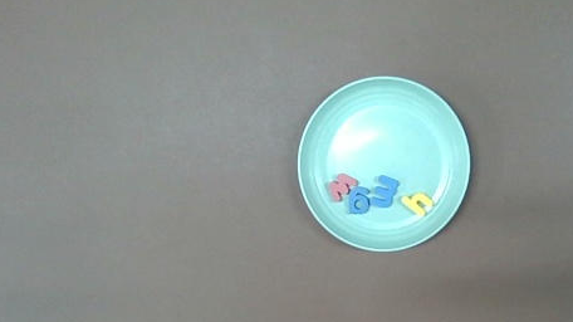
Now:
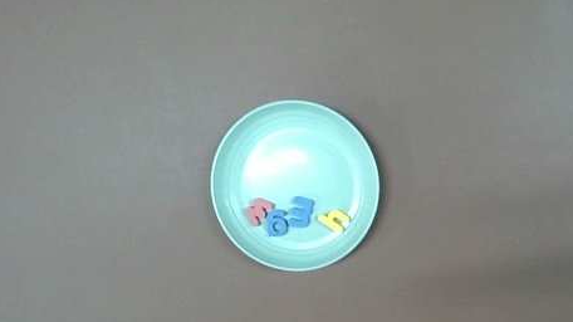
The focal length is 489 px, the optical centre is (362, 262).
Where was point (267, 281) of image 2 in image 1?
[341, 258]
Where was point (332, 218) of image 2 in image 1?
[415, 201]
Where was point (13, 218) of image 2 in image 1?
[97, 171]
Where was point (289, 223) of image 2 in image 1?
[371, 202]
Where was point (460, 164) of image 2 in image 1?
[553, 157]
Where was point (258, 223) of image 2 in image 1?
[339, 199]
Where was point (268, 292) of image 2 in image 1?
[341, 269]
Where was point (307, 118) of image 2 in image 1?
[402, 96]
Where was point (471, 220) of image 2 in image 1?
[557, 217]
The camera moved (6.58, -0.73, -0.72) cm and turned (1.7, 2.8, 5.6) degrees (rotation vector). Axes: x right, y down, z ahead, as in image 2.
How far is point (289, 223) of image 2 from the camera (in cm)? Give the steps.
Same point in image 1: (371, 202)
Lens distortion: small
With the camera's turn undone = (371, 202) rotated by (-1.7, -2.8, -5.6) degrees = (342, 217)
Parallax in x = 342 - 289 = 53 px
Pixels from centre = 342 - 362 = -20 px
Depth = (focal length · move right - pixels from centre · move ahead) / parallax = (489 · 6.58 - (-20) · (-0.72)) / 53 = (3217.62 - 14.4) / 53 = 3203.22 / 53 = 60.4 cm
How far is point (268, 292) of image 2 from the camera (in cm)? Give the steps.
Same point in image 1: (341, 269)
Lens distortion: small
With the camera's turn undone = (341, 269) rotated by (-1.7, -2.8, -5.6) degrees = (318, 287)
Parallax in x = 318 - 268 = 50 px
Pixels from centre = 318 - 362 = -44 px
Depth = (focal length · move right - pixels from centre · move ahead) / parallax = (489 · 6.58 - (-44) · (-0.72)) / 50 = (3217.62 - 31.68) / 50 = 3185.94 / 50 = 63.7 cm
